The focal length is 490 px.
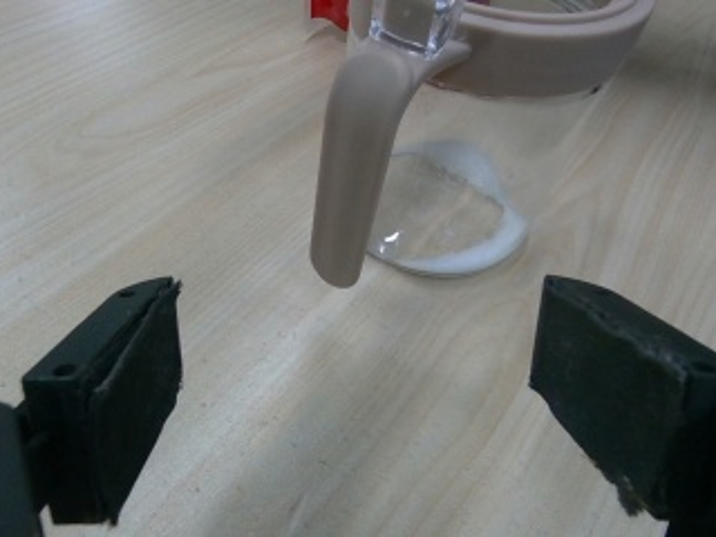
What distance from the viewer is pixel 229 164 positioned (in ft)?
0.69

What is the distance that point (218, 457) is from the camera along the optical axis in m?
0.14

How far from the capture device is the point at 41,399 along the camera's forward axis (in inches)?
2.35

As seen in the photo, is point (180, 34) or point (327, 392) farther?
point (180, 34)

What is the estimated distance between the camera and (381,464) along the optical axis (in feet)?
0.46

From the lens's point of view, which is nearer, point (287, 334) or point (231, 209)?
point (287, 334)

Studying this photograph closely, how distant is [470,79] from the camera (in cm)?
11.9

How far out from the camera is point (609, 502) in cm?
14.2

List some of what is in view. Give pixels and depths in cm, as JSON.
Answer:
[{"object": "jug", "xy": [455, 202], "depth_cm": 21.0}, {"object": "beige handle", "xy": [361, 168], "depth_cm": 11.6}]

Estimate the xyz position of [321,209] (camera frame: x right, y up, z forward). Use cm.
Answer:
(-1.0, 1.6, 13.1)

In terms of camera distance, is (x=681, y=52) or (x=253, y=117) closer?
(x=253, y=117)

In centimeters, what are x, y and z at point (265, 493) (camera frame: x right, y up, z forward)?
(-2.6, -6.2, 13.1)

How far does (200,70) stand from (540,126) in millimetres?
190

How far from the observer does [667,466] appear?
68 millimetres

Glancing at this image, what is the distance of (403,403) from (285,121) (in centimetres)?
14.9

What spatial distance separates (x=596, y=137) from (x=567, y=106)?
13.0 centimetres

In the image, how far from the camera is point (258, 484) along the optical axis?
13.3 cm

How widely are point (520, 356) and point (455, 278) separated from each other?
0.04 meters
